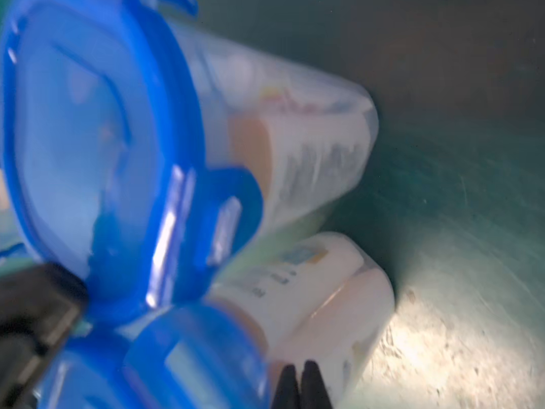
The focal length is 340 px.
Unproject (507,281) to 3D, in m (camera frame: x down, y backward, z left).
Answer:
(0.036, -0.165, -0.118)

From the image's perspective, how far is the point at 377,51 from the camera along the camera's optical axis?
18.5cm

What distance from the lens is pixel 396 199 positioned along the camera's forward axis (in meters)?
0.19

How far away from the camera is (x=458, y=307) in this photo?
179 mm

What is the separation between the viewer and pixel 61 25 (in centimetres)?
8.6

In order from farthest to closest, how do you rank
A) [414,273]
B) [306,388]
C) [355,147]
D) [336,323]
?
[414,273], [355,147], [336,323], [306,388]

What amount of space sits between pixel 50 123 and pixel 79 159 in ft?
0.05

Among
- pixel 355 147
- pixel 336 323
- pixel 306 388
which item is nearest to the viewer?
pixel 306 388

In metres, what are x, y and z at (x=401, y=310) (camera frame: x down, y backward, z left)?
(0.057, -0.197, -0.076)

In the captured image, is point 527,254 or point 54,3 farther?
point 527,254

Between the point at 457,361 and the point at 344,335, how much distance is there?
8.1 cm

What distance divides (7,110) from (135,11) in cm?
5.7

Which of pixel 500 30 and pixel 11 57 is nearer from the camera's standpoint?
pixel 11 57

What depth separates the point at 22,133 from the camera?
0.338 ft

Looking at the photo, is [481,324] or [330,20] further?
[330,20]

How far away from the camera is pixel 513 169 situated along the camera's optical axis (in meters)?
0.16

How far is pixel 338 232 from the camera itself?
0.21 m

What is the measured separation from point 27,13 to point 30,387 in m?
0.09

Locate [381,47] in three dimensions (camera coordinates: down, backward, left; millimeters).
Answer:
(-81, -184, -61)

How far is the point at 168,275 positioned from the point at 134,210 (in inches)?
0.65

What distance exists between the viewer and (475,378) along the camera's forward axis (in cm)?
18.0

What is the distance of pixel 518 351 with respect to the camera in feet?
0.55

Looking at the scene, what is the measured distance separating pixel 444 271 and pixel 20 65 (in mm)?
196
